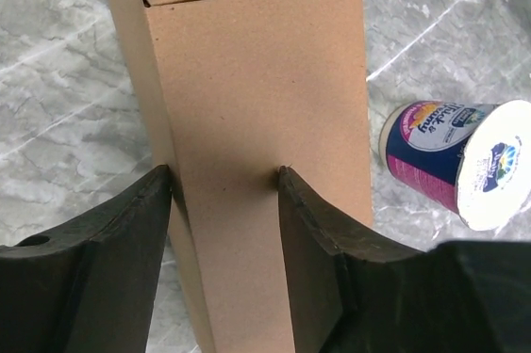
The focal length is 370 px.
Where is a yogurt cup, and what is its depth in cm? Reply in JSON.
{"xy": [462, 154], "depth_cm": 18.4}
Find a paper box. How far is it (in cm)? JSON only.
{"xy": [246, 65], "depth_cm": 12.8}
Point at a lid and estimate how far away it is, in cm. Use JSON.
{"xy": [494, 179], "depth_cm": 19.9}
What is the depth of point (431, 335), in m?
0.04
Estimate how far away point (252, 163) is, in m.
0.14
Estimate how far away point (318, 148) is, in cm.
14.9
